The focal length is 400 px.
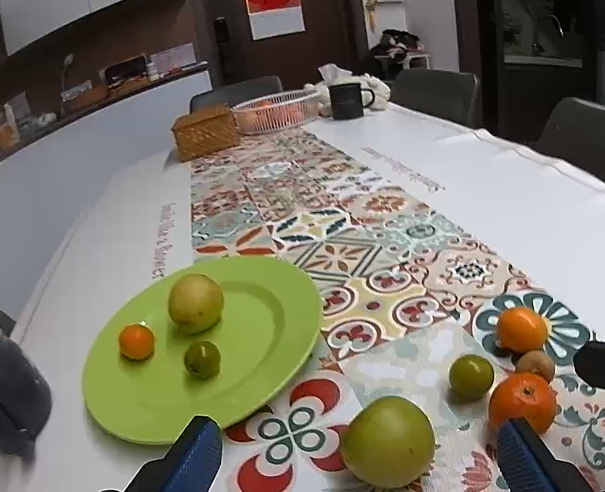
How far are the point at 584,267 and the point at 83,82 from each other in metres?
2.412

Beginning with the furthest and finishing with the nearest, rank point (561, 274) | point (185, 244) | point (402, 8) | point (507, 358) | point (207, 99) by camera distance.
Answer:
point (402, 8), point (207, 99), point (185, 244), point (561, 274), point (507, 358)

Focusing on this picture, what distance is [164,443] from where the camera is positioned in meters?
0.219

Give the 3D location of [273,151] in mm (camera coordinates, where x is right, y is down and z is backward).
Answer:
(-65, -205, -840)

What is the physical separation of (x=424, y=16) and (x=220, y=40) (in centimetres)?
121.3

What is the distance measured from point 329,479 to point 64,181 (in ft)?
6.816

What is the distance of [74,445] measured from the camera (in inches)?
9.94

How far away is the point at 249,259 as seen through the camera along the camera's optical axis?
1.295ft

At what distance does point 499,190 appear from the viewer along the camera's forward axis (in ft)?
1.586

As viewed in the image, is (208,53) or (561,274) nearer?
(561,274)

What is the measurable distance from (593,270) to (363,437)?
0.957ft

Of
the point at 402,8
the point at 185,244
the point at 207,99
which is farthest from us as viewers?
the point at 402,8

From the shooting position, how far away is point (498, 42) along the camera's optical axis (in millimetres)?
1706

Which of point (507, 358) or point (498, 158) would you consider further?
point (498, 158)

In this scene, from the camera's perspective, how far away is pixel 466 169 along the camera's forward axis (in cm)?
56.6

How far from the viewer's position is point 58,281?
538mm

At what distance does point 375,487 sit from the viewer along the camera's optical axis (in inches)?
7.27

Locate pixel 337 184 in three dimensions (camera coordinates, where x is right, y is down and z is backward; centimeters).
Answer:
(5.1, -9.3, -59.0)

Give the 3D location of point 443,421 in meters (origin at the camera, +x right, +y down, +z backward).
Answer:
(0.085, 0.106, -0.212)

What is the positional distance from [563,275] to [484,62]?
6.372 ft

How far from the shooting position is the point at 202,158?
37.58 inches

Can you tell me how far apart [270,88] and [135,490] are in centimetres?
152.0

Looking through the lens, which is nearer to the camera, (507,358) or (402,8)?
(507,358)
